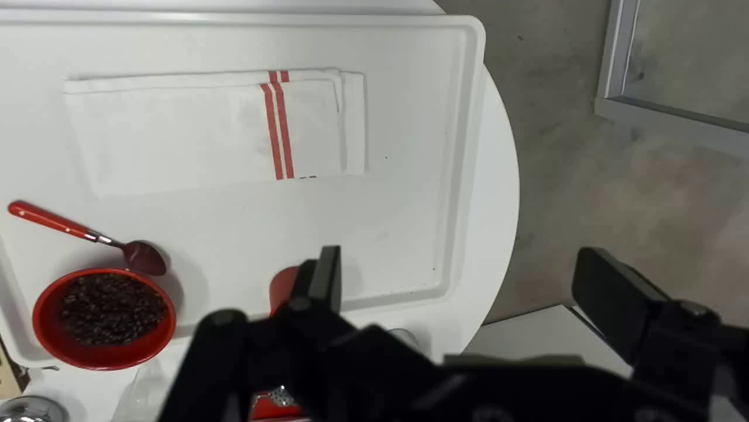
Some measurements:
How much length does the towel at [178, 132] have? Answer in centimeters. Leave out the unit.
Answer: 34.4
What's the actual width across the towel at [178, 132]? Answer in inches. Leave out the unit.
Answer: 5.5
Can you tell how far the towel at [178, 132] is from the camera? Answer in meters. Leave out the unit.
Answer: 0.523
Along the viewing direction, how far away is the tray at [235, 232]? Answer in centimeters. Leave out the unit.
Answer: 59.3
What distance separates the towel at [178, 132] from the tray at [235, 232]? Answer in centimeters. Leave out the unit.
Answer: 15.0
